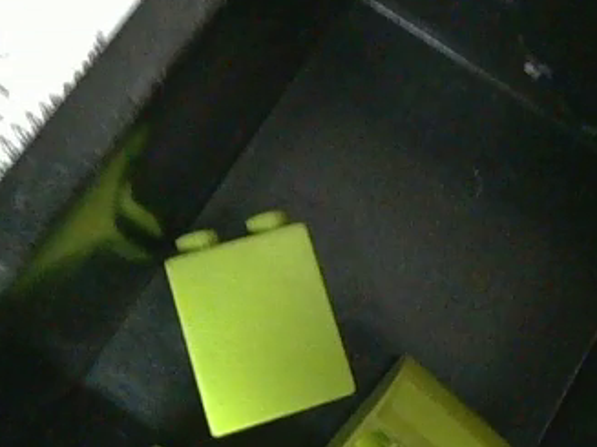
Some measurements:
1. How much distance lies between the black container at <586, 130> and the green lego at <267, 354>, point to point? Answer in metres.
0.10 metres
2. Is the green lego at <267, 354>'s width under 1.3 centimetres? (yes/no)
No
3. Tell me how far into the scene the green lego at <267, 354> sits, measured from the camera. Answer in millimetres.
I'd say 149 millimetres.
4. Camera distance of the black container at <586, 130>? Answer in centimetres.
The depth is 18 centimetres.
